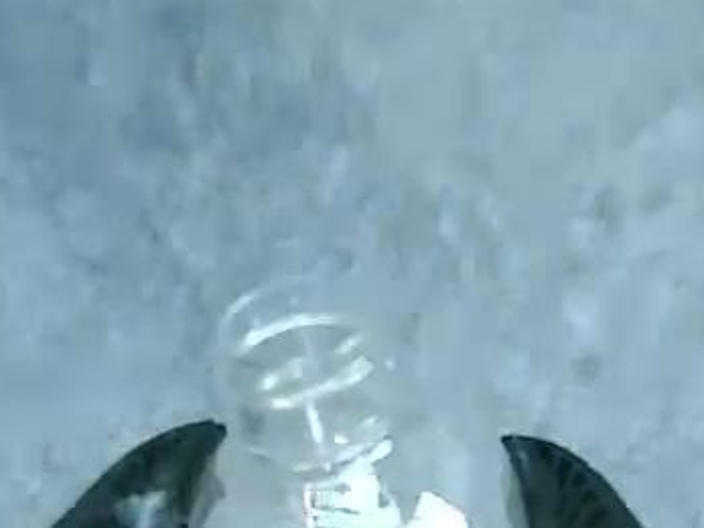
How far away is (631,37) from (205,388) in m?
0.12

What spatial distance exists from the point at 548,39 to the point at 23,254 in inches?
4.55

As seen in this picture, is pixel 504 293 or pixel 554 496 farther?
pixel 504 293

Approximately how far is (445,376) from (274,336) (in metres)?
0.04

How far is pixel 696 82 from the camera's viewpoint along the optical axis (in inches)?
7.61

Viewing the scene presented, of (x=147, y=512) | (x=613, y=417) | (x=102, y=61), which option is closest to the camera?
(x=147, y=512)

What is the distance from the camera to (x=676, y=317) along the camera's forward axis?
20.4 cm

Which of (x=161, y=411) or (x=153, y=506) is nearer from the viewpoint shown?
(x=153, y=506)

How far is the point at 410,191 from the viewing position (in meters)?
0.19

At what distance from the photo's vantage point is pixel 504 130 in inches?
7.53

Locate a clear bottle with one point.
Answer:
(309,382)

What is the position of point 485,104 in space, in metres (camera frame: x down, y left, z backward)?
(-0.033, -0.028, -0.190)

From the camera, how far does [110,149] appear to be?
0.18 metres

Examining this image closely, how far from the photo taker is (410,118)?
189mm

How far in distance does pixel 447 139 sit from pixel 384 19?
27 millimetres

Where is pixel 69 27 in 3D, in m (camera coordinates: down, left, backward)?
(-0.045, 0.054, -0.179)

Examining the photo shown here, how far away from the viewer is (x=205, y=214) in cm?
18.9

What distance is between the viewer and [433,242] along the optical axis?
0.20m
